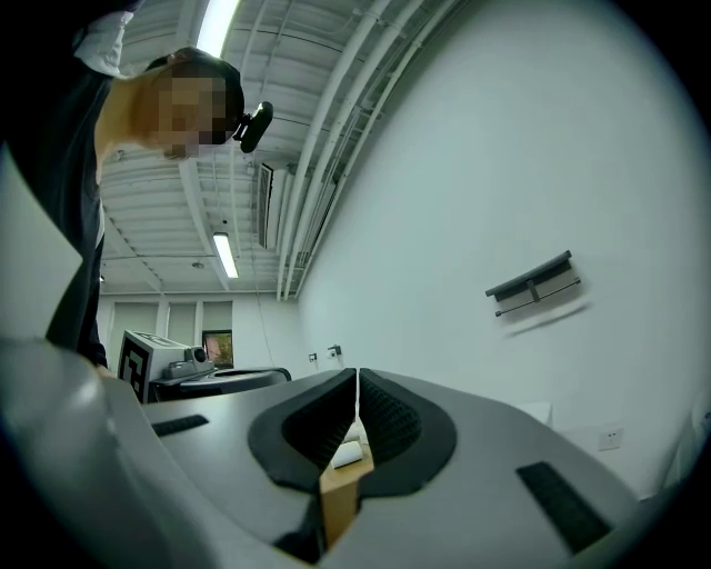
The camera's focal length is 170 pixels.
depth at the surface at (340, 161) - 144.3 centimetres
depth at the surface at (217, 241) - 178.1 centimetres
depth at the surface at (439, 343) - 73.3 centimetres
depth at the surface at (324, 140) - 127.2 centimetres
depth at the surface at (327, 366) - 218.8 centimetres
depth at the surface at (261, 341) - 319.3 centimetres
